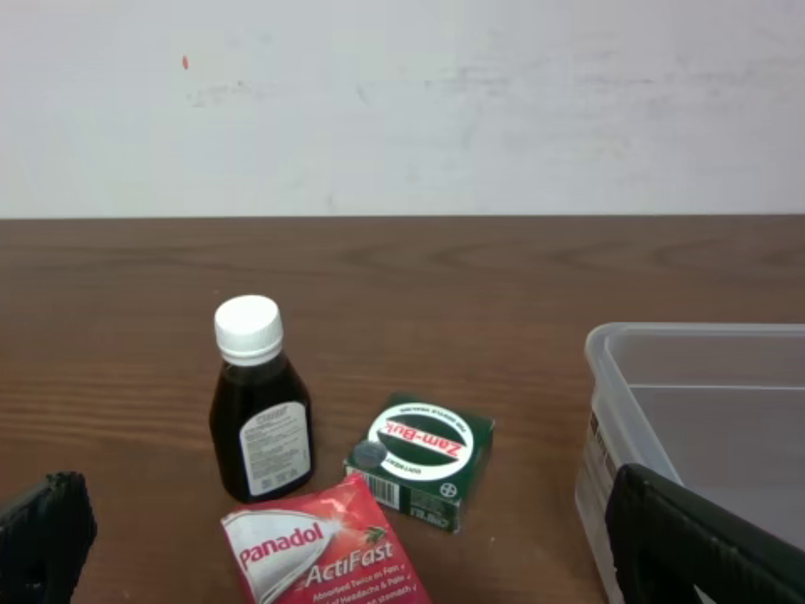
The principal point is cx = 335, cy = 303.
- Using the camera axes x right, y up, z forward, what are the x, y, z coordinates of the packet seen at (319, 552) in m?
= (-0.008, -0.104, 0.227)
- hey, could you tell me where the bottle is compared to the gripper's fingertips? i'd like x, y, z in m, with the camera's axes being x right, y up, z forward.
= (-0.036, -0.018, 0.162)
